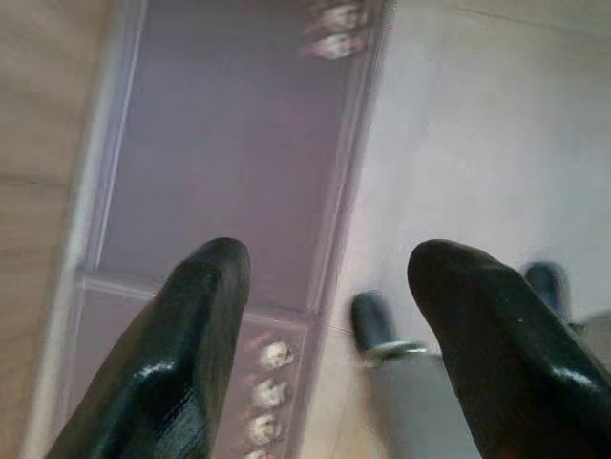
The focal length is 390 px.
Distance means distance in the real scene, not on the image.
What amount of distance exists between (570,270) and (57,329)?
0.881m

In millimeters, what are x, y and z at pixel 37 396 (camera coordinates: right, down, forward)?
(-476, 303, 681)

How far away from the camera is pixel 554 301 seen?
0.602m

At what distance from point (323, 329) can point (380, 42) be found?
48.6 cm

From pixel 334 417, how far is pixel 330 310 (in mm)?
179

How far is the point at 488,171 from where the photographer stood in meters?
0.630

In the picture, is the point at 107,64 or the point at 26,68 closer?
the point at 26,68

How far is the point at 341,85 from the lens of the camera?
0.646 meters

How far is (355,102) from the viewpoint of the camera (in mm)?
645

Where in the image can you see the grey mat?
(220,162)

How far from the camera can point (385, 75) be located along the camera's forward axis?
64.1cm

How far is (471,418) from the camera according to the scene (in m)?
0.076

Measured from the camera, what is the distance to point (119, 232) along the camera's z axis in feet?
2.241

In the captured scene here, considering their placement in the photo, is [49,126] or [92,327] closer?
[49,126]

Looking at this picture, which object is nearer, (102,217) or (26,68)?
(26,68)

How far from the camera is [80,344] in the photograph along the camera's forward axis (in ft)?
2.269

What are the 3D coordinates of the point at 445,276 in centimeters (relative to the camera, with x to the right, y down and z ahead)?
(3.0, 1.1, 8.3)

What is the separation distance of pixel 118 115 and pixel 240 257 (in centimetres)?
70.3
